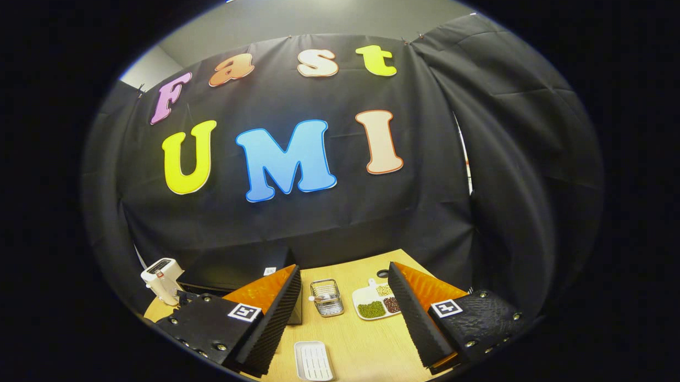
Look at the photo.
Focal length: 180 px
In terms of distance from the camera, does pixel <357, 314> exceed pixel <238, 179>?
No

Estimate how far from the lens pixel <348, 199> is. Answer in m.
About 0.642 meters

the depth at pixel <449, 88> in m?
About 0.580 meters

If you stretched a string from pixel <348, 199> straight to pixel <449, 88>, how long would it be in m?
About 0.782 meters

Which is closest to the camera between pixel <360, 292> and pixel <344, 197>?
Pixel <360, 292>

